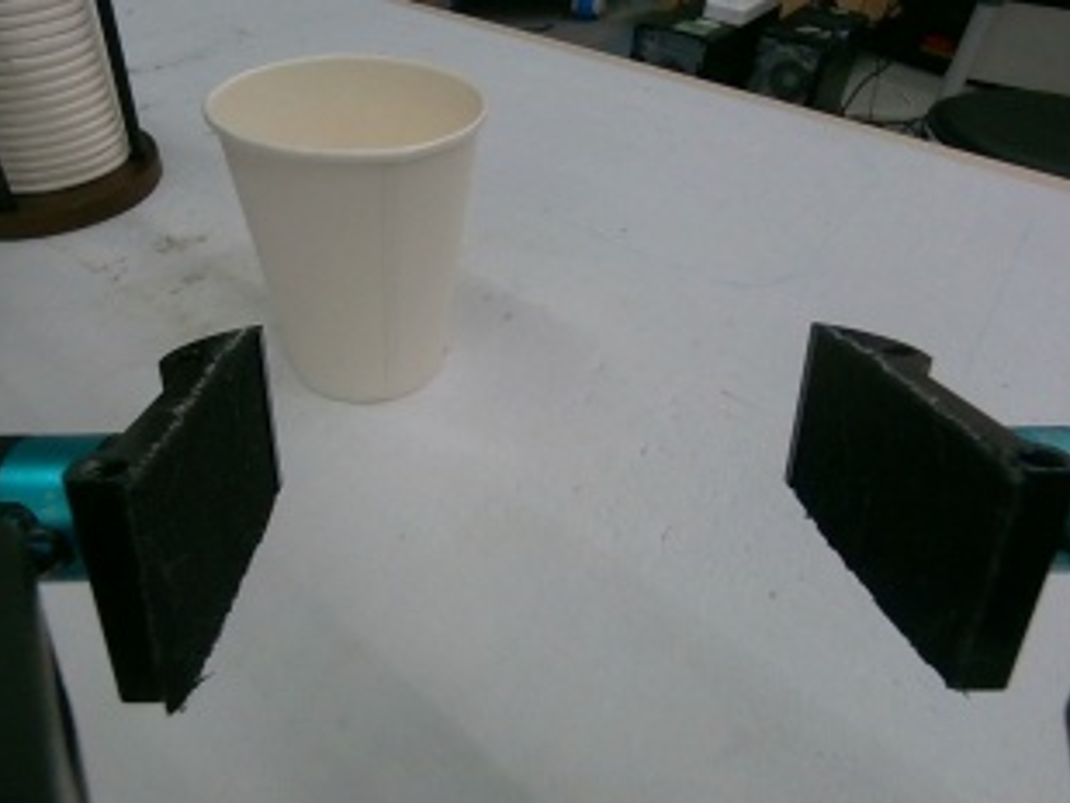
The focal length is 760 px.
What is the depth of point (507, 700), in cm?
17.7
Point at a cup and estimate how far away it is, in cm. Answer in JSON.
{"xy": [351, 223], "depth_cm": 20.0}
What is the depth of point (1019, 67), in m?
1.50
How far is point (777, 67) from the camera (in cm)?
170.1
